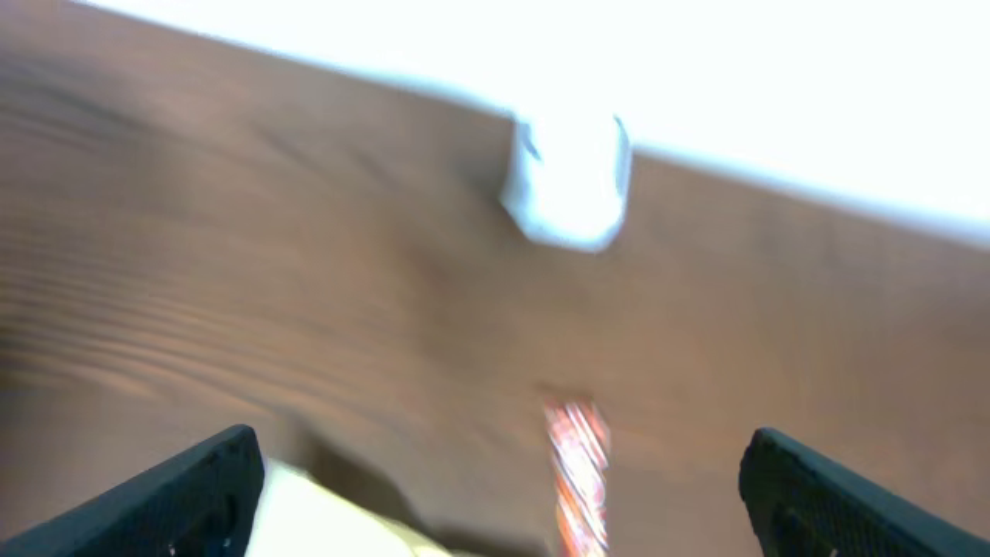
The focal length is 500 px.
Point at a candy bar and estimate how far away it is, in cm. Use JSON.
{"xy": [577, 480], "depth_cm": 39.0}
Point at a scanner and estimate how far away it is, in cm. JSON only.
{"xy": [568, 177], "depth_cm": 41.5}
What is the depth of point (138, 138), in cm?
39.3
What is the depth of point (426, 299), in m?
0.407
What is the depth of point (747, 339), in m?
0.468
